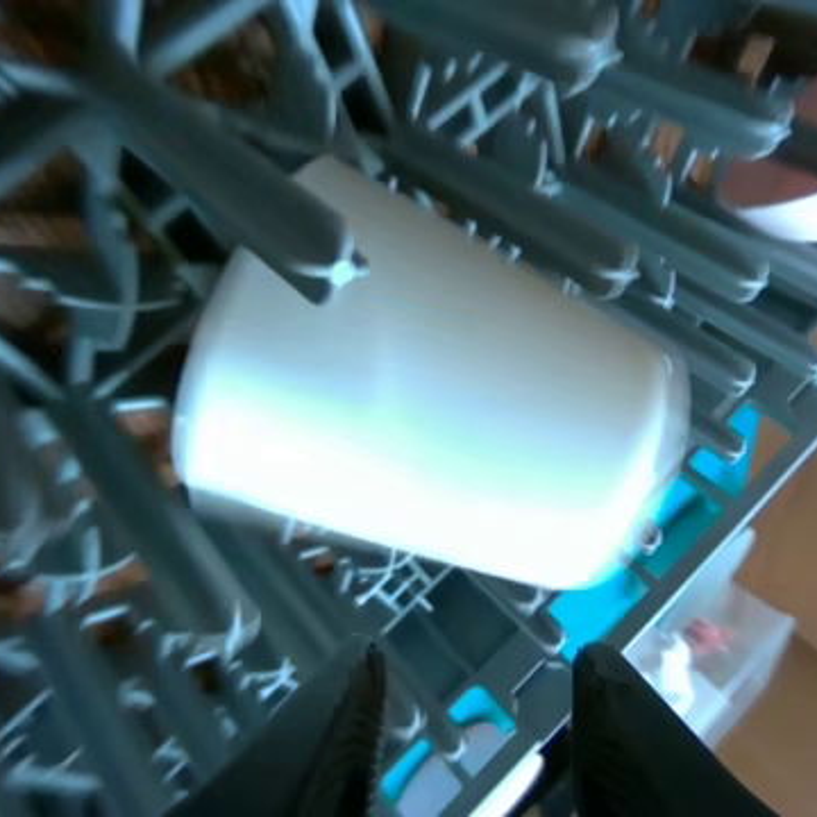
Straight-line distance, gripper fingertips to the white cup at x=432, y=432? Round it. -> 2 in.
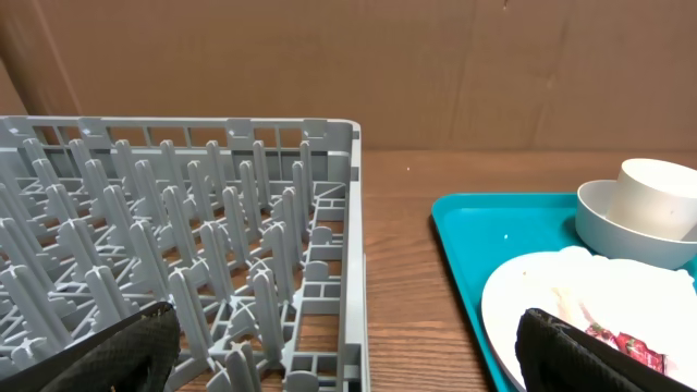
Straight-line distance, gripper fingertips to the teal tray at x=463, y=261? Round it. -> 11 in.
